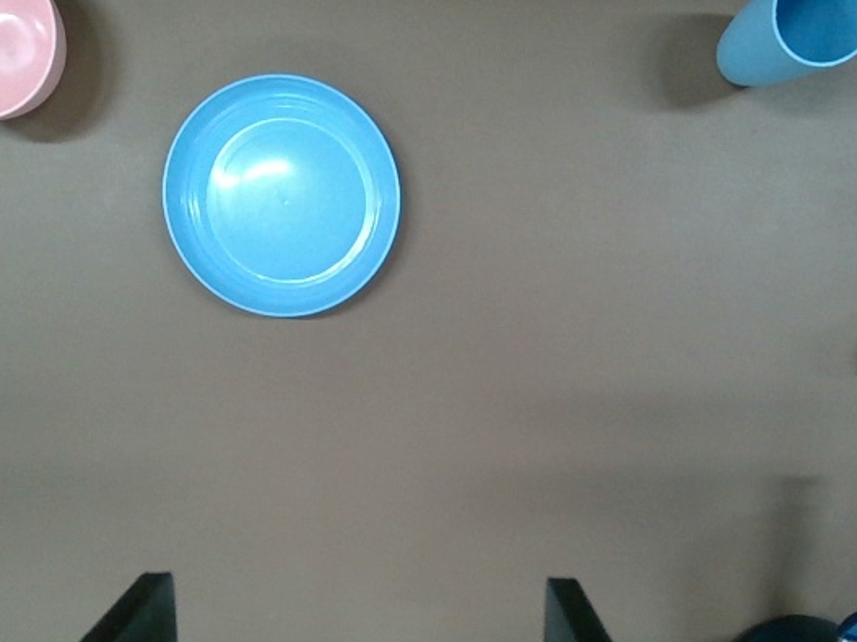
Which half of the photo could you skip when looking for the blue cup, right or left?
Answer:
left
Which way should I slide the picture under the crop box to centre the blue cup, left or right?
Answer:
left
